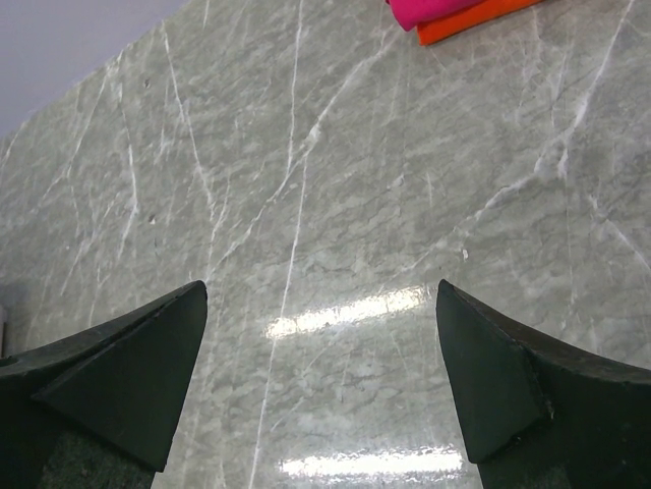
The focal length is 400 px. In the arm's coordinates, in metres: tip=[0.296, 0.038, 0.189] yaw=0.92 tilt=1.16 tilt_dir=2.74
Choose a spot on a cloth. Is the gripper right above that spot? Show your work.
Cloth: pixel (432, 31)
Where the gripper would land: (444, 313)
Error right in the image ~ 0.009 m, after correcting for the viewing angle (in raw pixels, the point is left of the landing spot)
Error up in the image ~ 0.229 m
Image right, in the arm's axes = (cos(yaw), sin(yaw)) = (cos(0.92), sin(0.92)) = (0.606, 0.796)
Image up, in the arm's axes = (-sin(yaw), cos(yaw)) = (-0.796, 0.606)
Move = error right * image right + error up * image up = 0.009 * (0.606, 0.796) + 0.229 * (-0.796, 0.606) = (-0.177, 0.146) m
Target = tip + move = (0.296, 0.038) + (-0.177, 0.146) = (0.119, 0.184) m
Length of the move = sqrt((-0.177)**2 + 0.146**2) = 0.229 m
Lined up (within 0.02 m)? 0.229 >= 0.02, so no
